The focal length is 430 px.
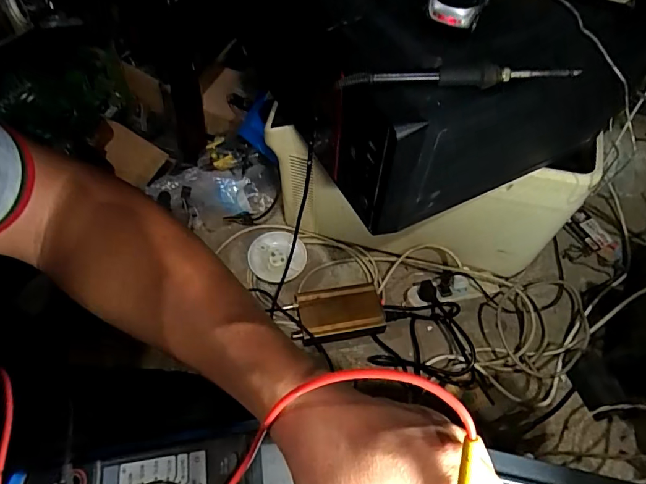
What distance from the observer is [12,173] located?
0.25 metres

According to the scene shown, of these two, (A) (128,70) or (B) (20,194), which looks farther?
(A) (128,70)

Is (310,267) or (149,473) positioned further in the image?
(310,267)

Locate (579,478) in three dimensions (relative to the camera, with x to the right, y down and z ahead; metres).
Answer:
(0.149, 0.137, 0.247)

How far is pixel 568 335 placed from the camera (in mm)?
768

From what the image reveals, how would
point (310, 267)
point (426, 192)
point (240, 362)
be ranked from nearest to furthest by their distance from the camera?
point (240, 362), point (426, 192), point (310, 267)

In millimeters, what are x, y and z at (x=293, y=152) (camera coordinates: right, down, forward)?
(-46, -140, 684)

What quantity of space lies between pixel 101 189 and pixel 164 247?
0.191ft

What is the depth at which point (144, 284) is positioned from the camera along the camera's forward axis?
0.26m

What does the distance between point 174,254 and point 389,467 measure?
169mm

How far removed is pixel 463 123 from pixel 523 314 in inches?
20.50

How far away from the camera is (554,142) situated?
0.52 meters

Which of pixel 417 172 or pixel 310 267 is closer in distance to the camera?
pixel 417 172

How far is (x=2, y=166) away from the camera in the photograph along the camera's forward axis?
0.24 m

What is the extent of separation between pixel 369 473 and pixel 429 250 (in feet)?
2.11

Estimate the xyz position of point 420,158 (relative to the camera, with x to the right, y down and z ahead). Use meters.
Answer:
(0.091, -0.077, 0.401)

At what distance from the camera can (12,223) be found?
0.26 m

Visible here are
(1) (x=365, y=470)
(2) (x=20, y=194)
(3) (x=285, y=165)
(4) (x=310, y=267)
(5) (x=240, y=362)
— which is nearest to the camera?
(1) (x=365, y=470)

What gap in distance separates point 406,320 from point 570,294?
1.039 feet

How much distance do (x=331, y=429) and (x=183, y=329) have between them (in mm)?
103

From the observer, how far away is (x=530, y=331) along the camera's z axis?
0.77 m

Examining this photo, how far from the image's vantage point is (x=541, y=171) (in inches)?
22.76

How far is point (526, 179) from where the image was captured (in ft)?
1.94
